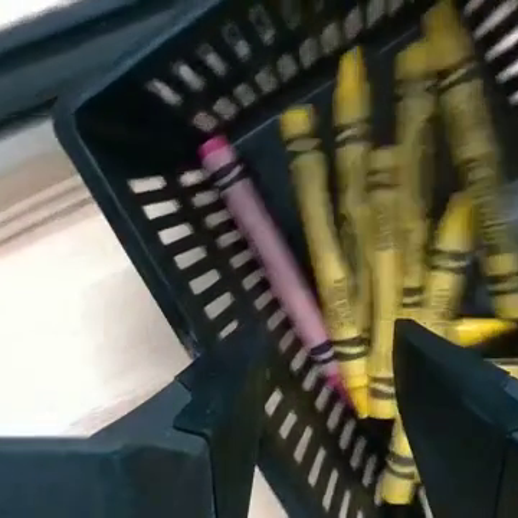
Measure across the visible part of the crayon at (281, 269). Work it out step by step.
Physical size: about 8.5 cm
Opposite edges: (208, 140), (339, 373)
Apparent size = sqrt((339 - 208)^2 + (373 - 140)^2) = 267 px
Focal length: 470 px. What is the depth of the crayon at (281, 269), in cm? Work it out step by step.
Distance from the camera = focal length * physical size / apparent size = 470 * 8.5 / 267 = 15.0 cm
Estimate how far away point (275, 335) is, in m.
0.139
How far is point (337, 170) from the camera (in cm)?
15.4
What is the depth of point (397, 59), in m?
0.153
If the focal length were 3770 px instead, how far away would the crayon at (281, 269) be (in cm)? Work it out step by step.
Distance from the camera = focal length * physical size / apparent size = 3770 * 8.5 / 267 = 120.0 cm
